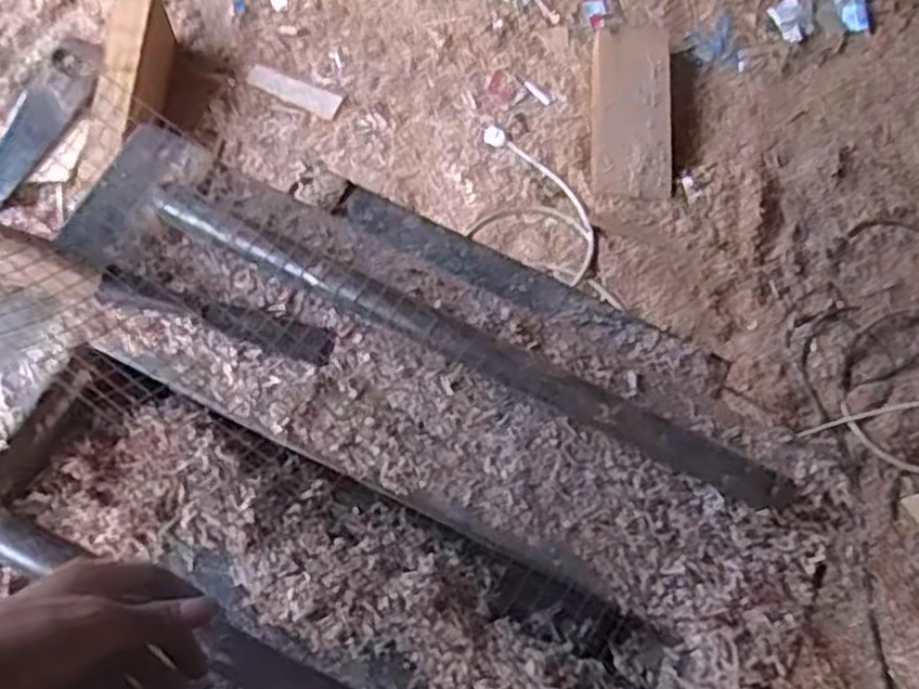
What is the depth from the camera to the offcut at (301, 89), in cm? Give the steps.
Edges: (248, 71), (339, 110)
Real size parallel to the image plane: about 19.7 cm
Apparent size = sqrt((339 - 248)^2 + (110 - 71)^2) = 99 px
Focal length: about 840 px
Depth = focal length * real size / apparent size = 840 * 19.7 / 99 = 167.2 cm
